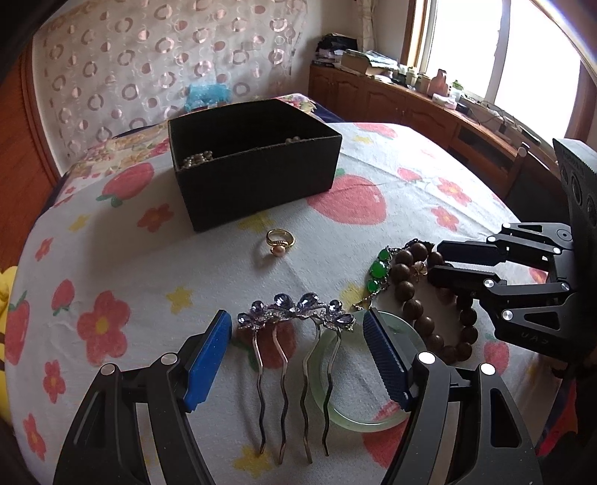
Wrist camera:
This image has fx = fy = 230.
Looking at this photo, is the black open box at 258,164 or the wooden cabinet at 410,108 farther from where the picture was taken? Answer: the wooden cabinet
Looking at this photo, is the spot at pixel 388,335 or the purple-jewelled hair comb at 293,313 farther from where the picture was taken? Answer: the purple-jewelled hair comb at 293,313
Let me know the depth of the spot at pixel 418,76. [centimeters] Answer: about 115.3 cm
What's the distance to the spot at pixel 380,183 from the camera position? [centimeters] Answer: about 22.4 cm
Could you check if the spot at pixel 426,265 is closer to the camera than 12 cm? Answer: no
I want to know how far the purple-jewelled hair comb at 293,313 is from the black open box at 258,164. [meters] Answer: about 0.100 m
